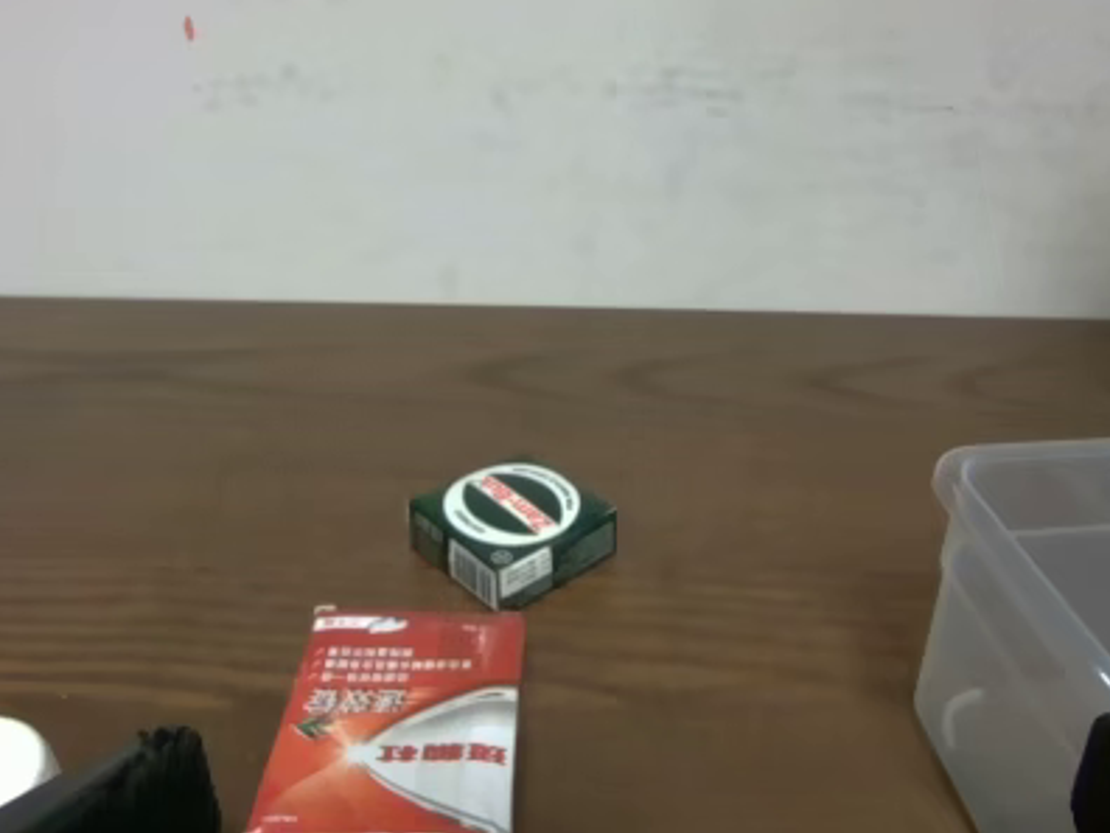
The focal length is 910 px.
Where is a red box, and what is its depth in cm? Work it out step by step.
Location: (382, 803)
Opposite edges: (273, 751), (514, 760)
Apparent size = sqrt((514 - 273)^2 + (760 - 751)^2) = 241 px
Real size: about 7.0 cm
Depth = focal length * real size / apparent size = 910 * 7.0 / 241 = 26.4 cm
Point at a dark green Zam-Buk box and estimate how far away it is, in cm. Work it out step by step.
Location: (514, 528)
Opposite edges: (436, 566), (595, 496)
Apparent size = sqrt((595 - 436)^2 + (566 - 496)^2) = 174 px
Real size: about 7.1 cm
Depth = focal length * real size / apparent size = 910 * 7.1 / 174 = 37.1 cm
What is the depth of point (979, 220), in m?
0.60
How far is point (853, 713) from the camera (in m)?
0.32
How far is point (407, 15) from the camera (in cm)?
52.4
